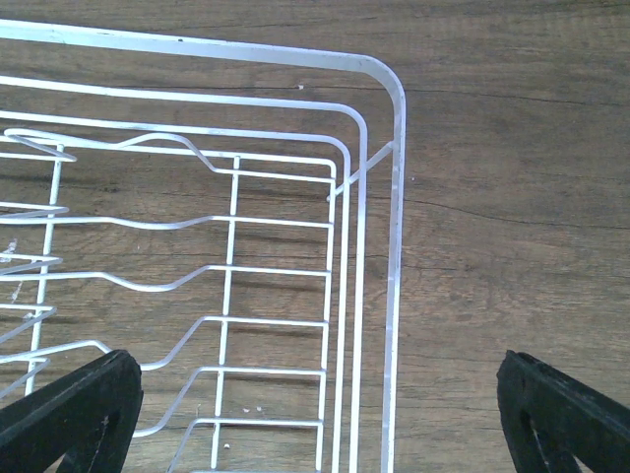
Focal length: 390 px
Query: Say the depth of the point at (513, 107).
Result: Approx. 29.0 cm
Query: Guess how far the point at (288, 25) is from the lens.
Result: Approx. 28.3 cm
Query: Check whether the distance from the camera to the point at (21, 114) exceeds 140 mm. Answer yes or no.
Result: Yes
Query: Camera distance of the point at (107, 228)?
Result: Approx. 25.5 cm
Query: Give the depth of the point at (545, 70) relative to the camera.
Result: Approx. 29.6 cm
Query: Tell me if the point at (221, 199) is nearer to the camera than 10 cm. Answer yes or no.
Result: No
